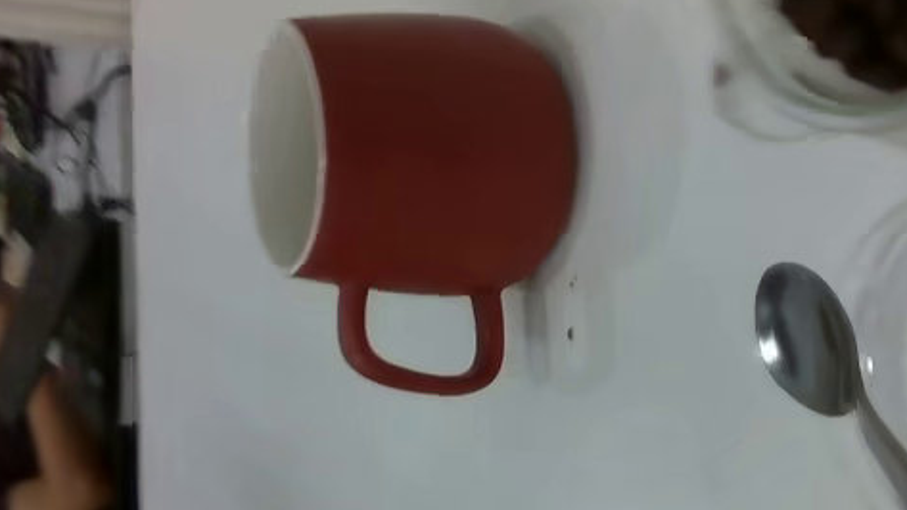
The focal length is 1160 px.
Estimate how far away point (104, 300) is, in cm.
137.4
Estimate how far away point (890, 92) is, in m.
0.17
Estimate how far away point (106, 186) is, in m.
1.42
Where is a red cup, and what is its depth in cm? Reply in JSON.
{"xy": [415, 148], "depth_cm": 34.6}
